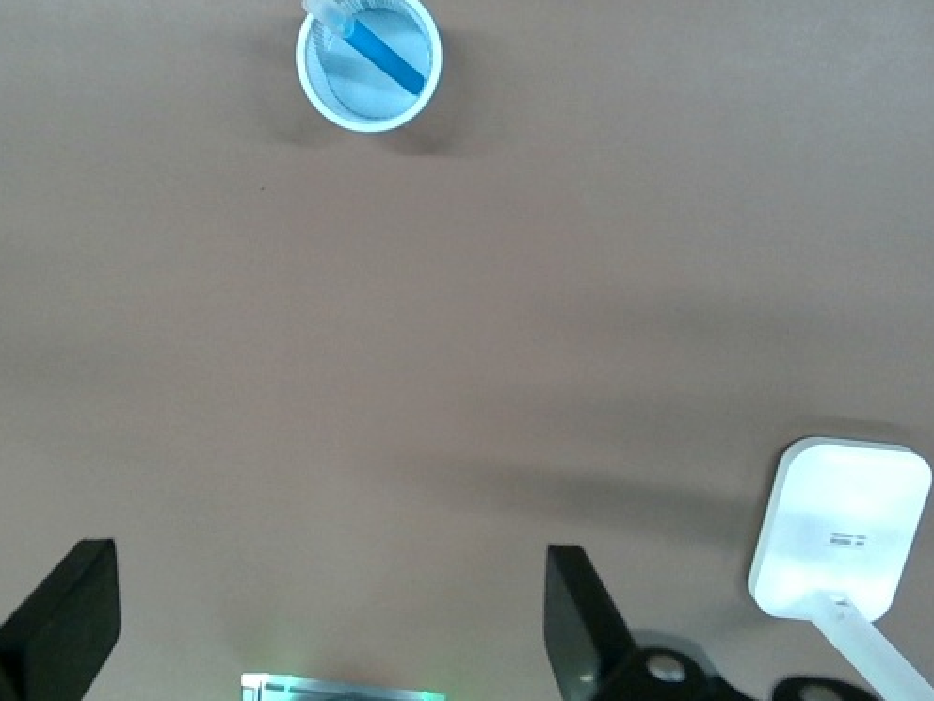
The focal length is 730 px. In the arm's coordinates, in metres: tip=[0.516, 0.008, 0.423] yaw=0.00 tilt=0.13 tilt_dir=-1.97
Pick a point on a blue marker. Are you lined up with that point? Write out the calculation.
Blue marker: at (321, 6)
Going straight down, the gripper lands at: (394, 247)
Gap right in the image ≈ -0.040 m
Gap up in the image ≈ 0.165 m
Image right, in the arm's axes = (cos(yaw), sin(yaw)) = (cos(0.00), sin(0.00)) = (1.000, 0.000)
Image up, in the arm's axes = (-sin(yaw), cos(yaw)) = (0.000, 1.000)
Move = gap right × image right + gap up × image up = -0.040 × (1.000, 0.000) + 0.165 × (0.000, 1.000) = (-0.040, 0.165) m
New position = tip + move = (0.516, 0.008) + (-0.040, 0.165) = (0.476, 0.173) m
Distance to move = √((-0.040)² + 0.165²) = 0.170 m
Lined up (within 0.02 m)? 0.170 ≥ 0.02, so no
